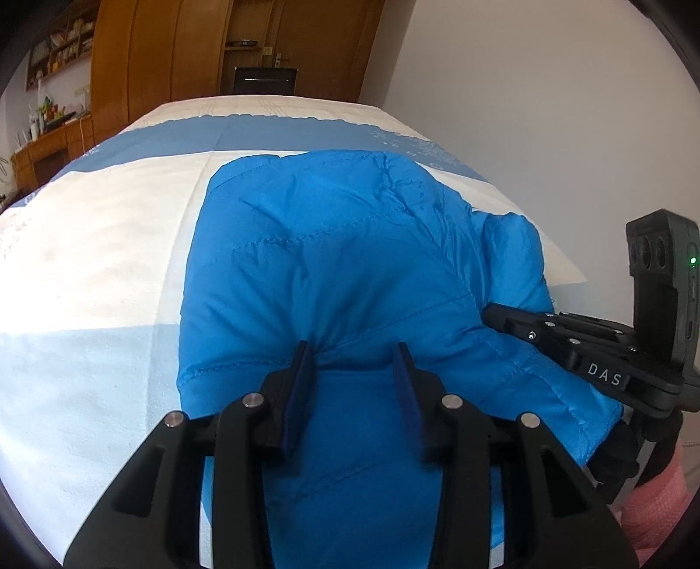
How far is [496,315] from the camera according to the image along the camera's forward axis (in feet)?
0.492

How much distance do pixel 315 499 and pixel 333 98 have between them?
2.904 metres

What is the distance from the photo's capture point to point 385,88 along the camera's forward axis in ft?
5.938

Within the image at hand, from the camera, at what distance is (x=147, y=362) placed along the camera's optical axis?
0.130 m

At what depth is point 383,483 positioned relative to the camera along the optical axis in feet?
0.245

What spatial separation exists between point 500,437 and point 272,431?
0.068 meters

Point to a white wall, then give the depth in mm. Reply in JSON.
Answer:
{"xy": [547, 110], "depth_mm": 696}

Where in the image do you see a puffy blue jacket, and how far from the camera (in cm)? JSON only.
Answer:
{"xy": [341, 245], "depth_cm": 14.5}

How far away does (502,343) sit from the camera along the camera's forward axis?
12.9cm

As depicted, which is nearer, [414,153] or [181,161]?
[181,161]

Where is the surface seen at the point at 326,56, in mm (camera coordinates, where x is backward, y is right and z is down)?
(-1832, -238, -2181)

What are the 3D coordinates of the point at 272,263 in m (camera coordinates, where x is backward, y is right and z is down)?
(-0.133, -0.041, -0.012)

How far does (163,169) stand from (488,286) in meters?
0.432

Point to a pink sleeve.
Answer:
(656, 504)

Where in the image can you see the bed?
(110, 245)

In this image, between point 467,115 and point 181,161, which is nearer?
point 181,161

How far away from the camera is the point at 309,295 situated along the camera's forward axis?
0.128m

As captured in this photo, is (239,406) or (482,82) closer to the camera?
(239,406)

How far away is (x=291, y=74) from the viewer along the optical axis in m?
1.364

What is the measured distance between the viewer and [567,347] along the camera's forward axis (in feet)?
0.362

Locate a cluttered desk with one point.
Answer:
[48, 145]

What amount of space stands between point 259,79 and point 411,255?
191.7 cm
